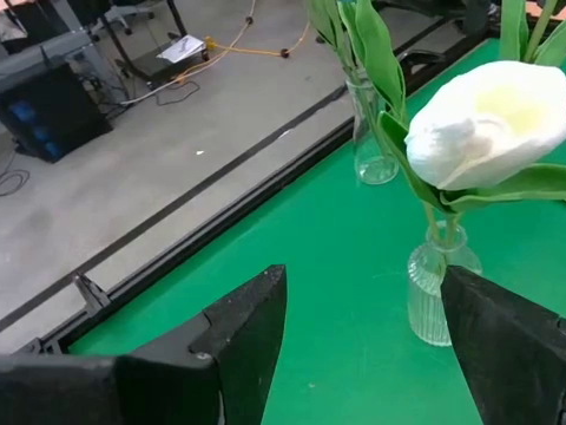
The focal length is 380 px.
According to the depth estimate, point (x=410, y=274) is 0.306 m from the camera.
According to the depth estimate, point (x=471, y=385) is 0.084 m from the camera.
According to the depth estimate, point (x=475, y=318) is 0.080 m from the camera.
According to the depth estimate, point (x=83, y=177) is 2.442 m from the camera.
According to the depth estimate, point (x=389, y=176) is 0.508 m from the camera.
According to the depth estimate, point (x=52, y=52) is 2.556 m from the camera.
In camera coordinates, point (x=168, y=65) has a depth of 3.023 m.
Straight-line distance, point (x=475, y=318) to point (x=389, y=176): 0.446 m.
